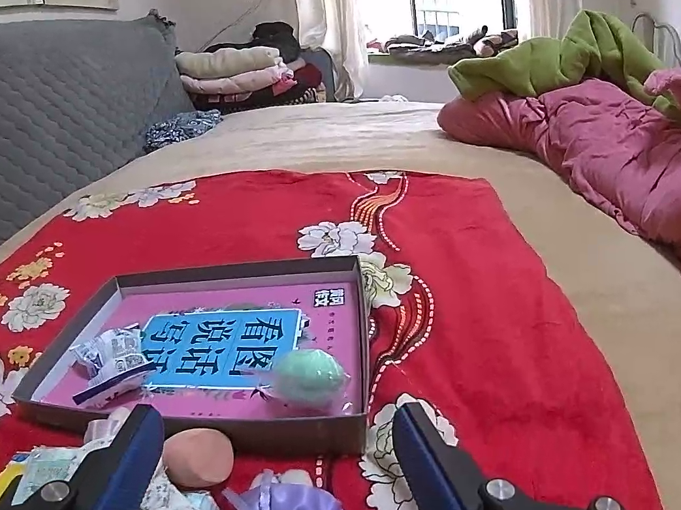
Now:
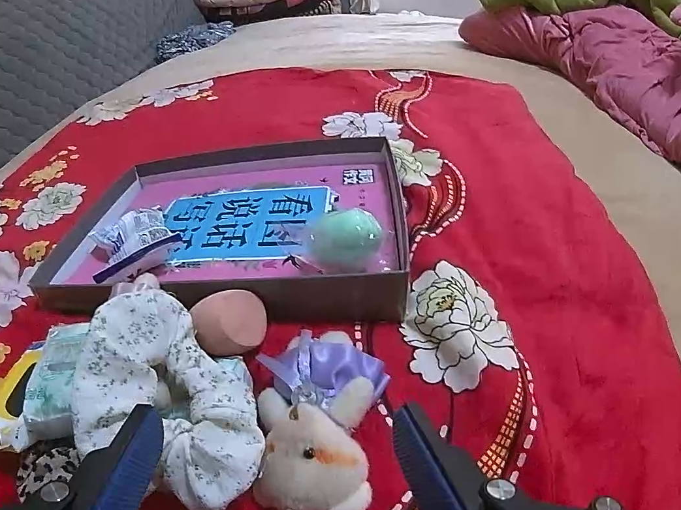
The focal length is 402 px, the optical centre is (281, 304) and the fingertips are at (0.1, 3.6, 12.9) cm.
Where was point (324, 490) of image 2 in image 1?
out of view
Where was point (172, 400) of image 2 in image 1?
out of view
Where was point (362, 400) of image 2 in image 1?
out of view
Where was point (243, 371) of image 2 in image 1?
[209, 506]
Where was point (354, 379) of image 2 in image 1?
out of view
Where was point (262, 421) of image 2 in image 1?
out of view
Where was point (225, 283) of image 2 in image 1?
[196, 421]
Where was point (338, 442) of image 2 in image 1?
out of view
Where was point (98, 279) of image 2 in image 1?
[77, 400]
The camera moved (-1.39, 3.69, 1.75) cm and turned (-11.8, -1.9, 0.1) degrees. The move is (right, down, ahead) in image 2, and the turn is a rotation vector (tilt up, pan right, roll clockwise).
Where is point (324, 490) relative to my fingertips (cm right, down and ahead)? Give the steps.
Match in image 1: out of view, so can't triangulate
Depth by eye ≈ 16.0 cm
Right of the camera ≈ 1.9 cm
Down from the camera ≈ 8.0 cm
Offset = (right, down, depth) - fingertips = (1.9, 8.0, 16.0) - (0.1, 3.6, 12.9) = (1.8, 4.4, 3.1) cm
Between the fingers? no
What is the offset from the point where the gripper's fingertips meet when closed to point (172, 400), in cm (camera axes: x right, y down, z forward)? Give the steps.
Match in image 1: out of view, so can't triangulate
Depth by eye ≈ 19.7 cm
Right of the camera ≈ -5.6 cm
Down from the camera ≈ 5.0 cm
Offset = (right, down, depth) - fingertips = (-5.6, 5.0, 19.7) - (0.1, 3.6, 12.9) = (-5.7, 1.4, 6.8) cm
Between the fingers? no
